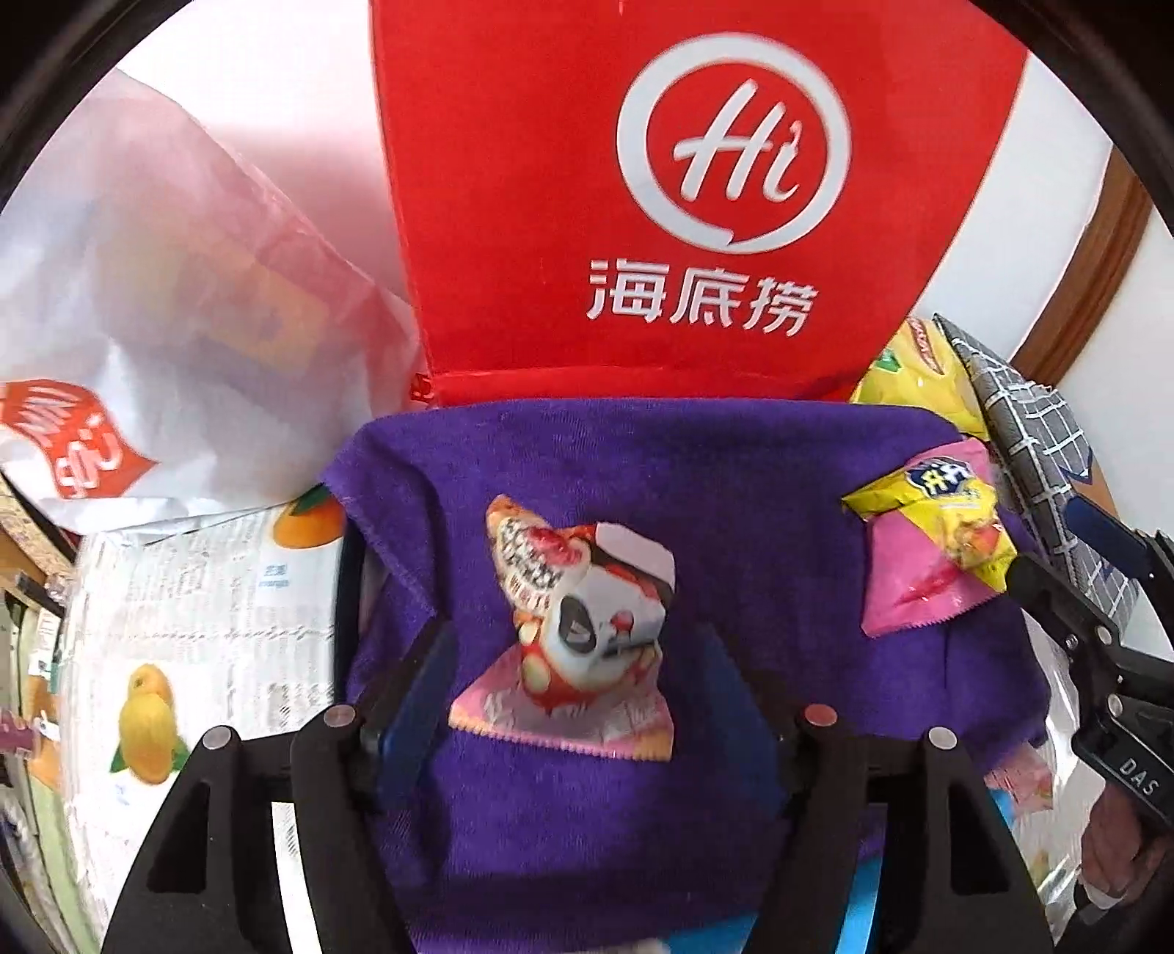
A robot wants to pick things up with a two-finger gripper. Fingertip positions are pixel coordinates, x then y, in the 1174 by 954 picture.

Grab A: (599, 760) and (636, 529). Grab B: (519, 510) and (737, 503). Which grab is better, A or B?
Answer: A

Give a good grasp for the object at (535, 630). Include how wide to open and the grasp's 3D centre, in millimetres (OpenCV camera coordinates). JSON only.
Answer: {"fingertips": [[550, 769], [605, 517]], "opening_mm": 89, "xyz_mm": [0, 40, 142]}

